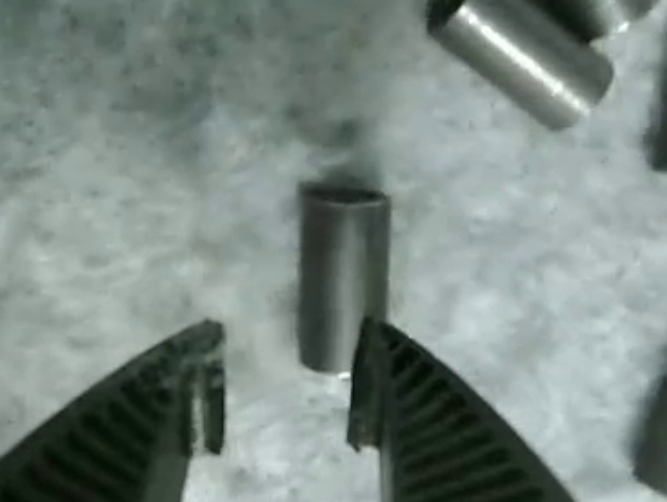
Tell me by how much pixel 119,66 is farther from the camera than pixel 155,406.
About 0.043 m
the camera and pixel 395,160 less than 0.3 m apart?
Yes
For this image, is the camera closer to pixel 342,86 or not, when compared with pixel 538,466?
No
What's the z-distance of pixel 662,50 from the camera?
About 0.179 m
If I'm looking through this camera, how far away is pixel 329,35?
About 0.160 m
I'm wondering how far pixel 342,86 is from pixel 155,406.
About 0.081 m
